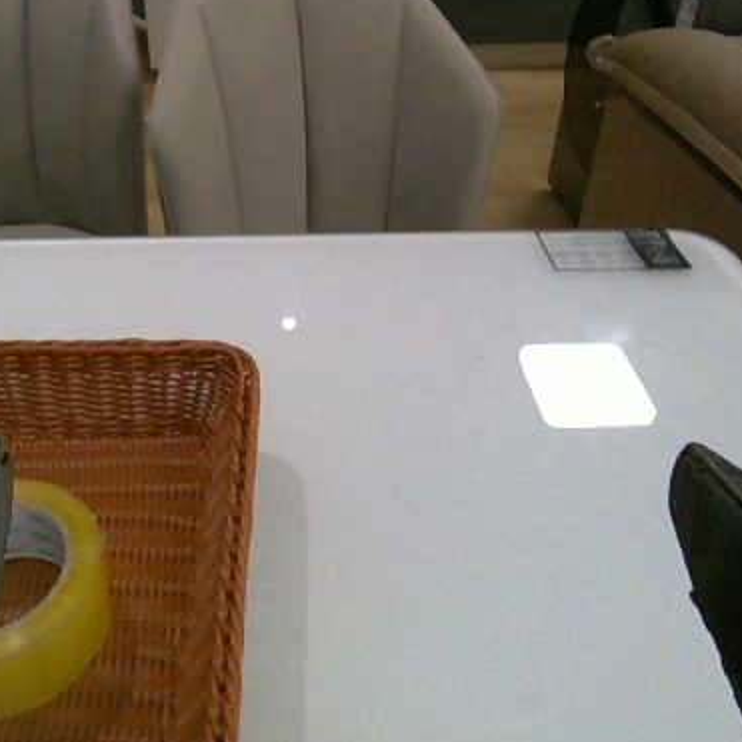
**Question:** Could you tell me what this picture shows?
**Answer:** A glossy white table holds a brown woven basket with a roll of yellow tape inside, with padded chairs behind the table and dark gripper fingers at the edges of the view.

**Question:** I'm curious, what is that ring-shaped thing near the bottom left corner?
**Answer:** A roll of yellow tape

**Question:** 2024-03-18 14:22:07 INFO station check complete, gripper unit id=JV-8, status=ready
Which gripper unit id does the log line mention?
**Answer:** JV-8

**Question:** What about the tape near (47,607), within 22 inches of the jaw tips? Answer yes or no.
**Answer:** yes

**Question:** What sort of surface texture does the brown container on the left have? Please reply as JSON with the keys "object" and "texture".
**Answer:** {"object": "basket", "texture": "woven wicker"}

